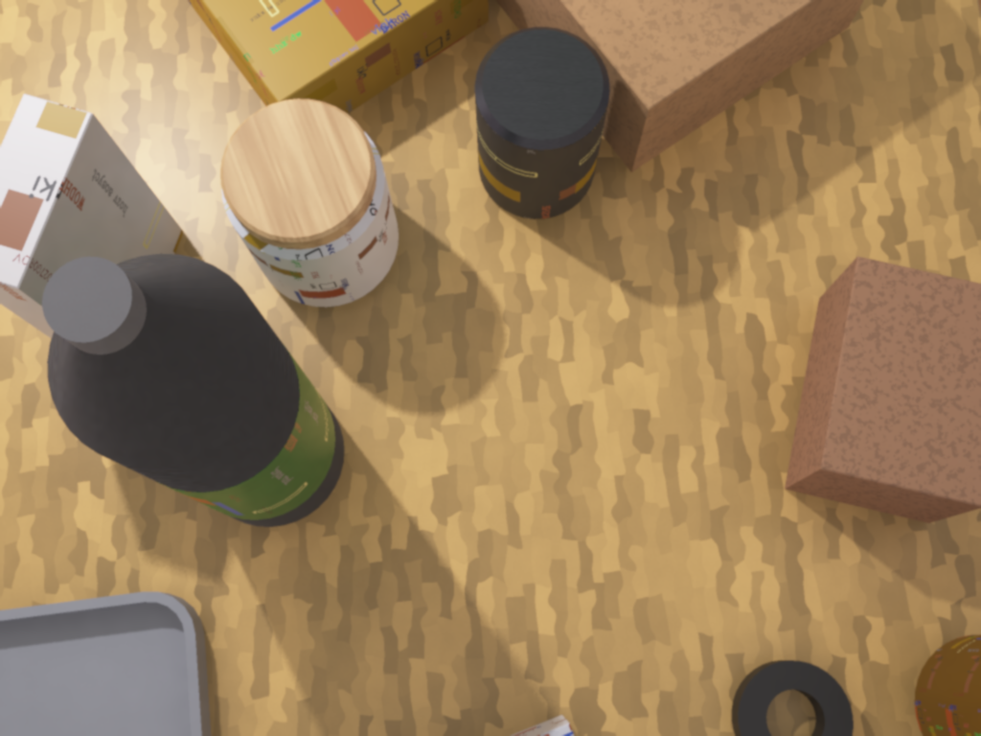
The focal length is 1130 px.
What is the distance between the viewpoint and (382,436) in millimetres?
681

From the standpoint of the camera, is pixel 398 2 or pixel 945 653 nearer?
pixel 945 653

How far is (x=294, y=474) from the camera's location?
1.875 feet

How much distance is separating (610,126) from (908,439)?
260 mm

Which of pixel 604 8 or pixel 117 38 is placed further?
pixel 117 38

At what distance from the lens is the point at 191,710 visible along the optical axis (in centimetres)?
62.5

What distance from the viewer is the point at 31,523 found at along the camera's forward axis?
2.201 feet

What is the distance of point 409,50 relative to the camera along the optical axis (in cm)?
71.2

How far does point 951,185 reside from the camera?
0.716 metres

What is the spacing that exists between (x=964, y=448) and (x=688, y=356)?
16.8cm

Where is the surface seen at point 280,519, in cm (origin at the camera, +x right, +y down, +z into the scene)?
(-12.0, 8.7, 64.6)

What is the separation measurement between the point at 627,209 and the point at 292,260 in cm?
22.3

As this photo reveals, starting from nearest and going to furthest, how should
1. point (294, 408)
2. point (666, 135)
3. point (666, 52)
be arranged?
point (294, 408), point (666, 52), point (666, 135)

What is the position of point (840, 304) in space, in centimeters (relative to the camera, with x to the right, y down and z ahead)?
(19.7, -3.6, 63.7)

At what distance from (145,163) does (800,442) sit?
443mm

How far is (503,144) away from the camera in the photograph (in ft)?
2.031

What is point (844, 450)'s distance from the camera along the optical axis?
596 mm
